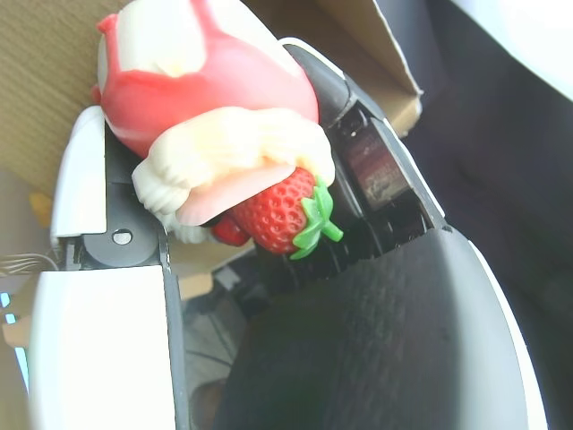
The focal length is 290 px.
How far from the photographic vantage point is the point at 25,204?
0.283 m
